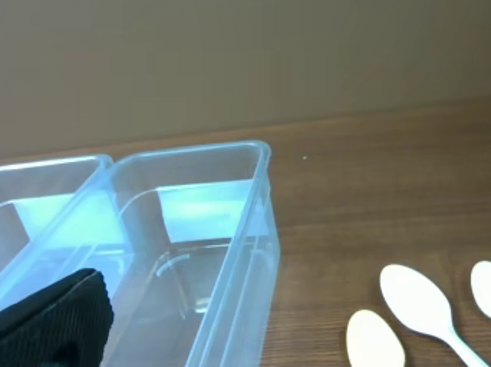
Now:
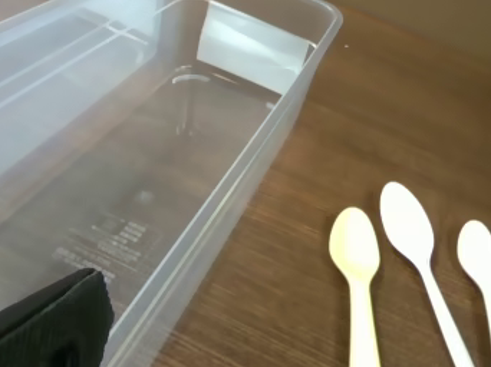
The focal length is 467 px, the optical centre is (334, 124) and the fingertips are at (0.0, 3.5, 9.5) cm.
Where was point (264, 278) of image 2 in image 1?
out of view
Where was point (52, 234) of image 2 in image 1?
out of view
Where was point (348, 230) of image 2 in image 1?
[361, 336]
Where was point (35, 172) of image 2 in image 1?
out of view
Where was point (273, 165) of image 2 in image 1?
[273, 307]
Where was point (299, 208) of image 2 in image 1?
[311, 337]
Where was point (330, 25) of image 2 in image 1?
[260, 156]
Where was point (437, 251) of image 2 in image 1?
[457, 312]
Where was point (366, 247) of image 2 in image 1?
[386, 344]
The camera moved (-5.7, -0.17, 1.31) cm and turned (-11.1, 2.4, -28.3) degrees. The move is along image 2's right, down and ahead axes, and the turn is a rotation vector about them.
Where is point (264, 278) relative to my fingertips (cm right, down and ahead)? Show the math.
Match in image 1: out of view, so can't triangulate
Depth by eye: about 27.2 cm
Right of the camera = (x - centre x) * depth / focal length = (264 - 334) * 27.2 / 467 = -4.1 cm
Down from the camera = (y - centre y) * depth / focal length = (278 - 124) * 27.2 / 467 = 9.0 cm
Offset = (right, down, depth) - fingertips = (-4.1, 9.0, 27.2) - (0.0, 3.5, 9.5) = (-4.1, 5.5, 17.7) cm
Between the fingers? no
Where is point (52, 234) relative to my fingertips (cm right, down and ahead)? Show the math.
Match in image 1: out of view, so can't triangulate
Depth by eye: about 25.1 cm
Right of the camera: about -15.3 cm
Down from the camera: about 6.0 cm
Offset = (right, down, depth) - fingertips = (-15.3, 6.0, 25.1) - (0.0, 3.5, 9.5) = (-15.3, 2.5, 15.6) cm
Between the fingers? no
